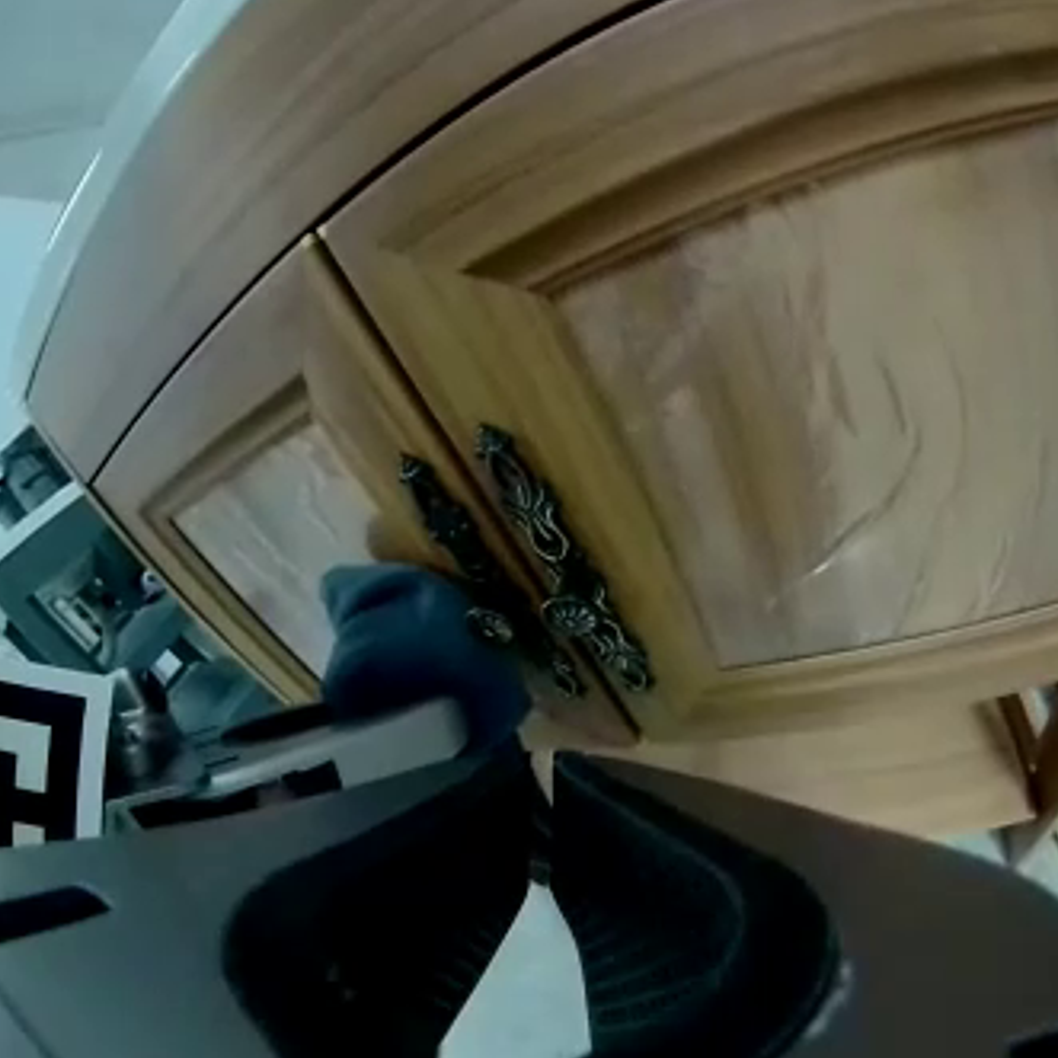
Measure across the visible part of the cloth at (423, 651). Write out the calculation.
Real size ~ 8.2 cm
Edges: (332, 629), (521, 676)
Size in the image = sqrt((521 - 332)**2 + (676 - 629)**2) = 195 px
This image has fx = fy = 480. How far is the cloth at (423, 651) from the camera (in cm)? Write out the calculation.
Depth = focal length * real size / size in the image = 480 * 8.2 / 195 = 20.2 cm
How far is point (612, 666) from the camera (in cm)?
20.9
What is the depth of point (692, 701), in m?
0.220
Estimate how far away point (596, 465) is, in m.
0.156
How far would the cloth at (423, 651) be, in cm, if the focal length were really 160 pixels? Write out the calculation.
Depth = focal length * real size / size in the image = 160 * 8.2 / 195 = 6.7 cm
